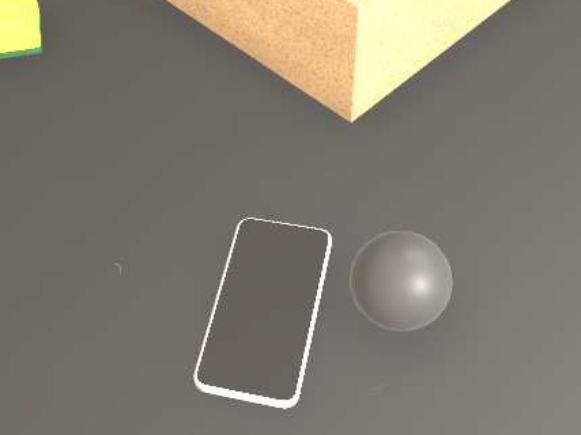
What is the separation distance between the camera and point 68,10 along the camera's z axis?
2.961 ft

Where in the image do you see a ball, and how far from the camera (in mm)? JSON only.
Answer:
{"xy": [400, 280], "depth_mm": 641}

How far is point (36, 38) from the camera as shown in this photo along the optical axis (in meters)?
0.851

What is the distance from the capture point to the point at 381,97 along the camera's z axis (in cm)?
82.5

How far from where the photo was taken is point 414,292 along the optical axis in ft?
2.106

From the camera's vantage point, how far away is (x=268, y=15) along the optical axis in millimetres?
804

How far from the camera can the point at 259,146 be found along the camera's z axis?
2.608ft

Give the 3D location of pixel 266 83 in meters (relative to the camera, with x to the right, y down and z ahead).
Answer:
(-0.021, -0.114, 0.839)

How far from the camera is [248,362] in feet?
2.176

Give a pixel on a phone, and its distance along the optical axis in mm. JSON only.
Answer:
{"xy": [264, 313], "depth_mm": 687}

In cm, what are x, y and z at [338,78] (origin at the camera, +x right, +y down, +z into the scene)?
(3.7, -11.0, 78.6)

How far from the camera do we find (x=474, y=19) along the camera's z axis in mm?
871
